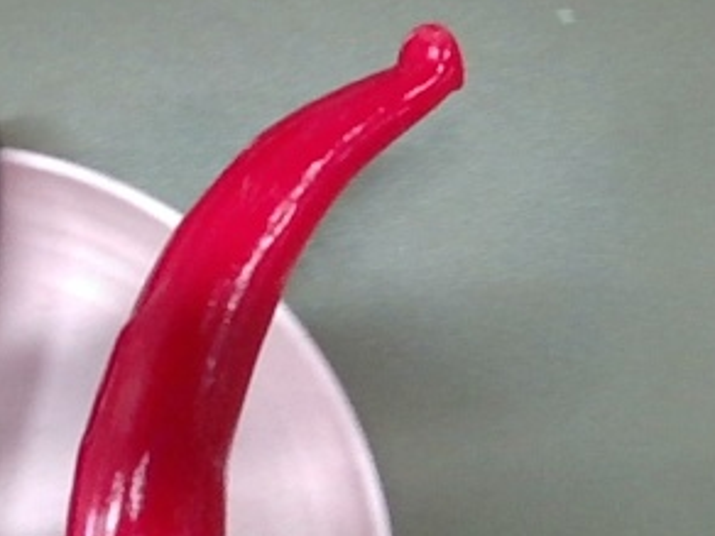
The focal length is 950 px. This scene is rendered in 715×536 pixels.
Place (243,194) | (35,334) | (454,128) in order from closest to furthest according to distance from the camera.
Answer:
(243,194) < (35,334) < (454,128)

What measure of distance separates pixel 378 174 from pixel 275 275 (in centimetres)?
9.1

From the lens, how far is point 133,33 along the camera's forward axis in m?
0.224

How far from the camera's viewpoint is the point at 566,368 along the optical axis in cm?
24.0

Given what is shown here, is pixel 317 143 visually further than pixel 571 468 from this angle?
No

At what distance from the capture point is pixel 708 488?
244mm

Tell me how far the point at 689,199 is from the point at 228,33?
0.119 metres

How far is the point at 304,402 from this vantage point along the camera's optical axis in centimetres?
20.6

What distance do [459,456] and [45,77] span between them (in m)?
0.135

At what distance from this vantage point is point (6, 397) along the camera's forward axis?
210mm

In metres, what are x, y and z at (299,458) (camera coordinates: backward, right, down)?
(-0.211, -0.013, 0.042)

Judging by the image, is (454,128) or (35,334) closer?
(35,334)

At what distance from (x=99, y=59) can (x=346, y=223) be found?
0.236ft

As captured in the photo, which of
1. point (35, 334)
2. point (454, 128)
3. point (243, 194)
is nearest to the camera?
point (243, 194)

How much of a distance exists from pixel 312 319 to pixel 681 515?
10.0 cm

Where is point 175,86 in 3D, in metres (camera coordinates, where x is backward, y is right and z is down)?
(-0.225, -0.044, -0.044)

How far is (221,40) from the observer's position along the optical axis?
0.227 meters

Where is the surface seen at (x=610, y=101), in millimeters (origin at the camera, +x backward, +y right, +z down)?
(-243, 61, -41)

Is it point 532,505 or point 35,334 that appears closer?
point 35,334

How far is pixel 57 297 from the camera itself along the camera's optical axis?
0.688ft

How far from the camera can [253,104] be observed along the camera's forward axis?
228 millimetres

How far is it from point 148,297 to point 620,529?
147 millimetres

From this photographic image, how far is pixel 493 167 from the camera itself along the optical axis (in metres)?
0.238
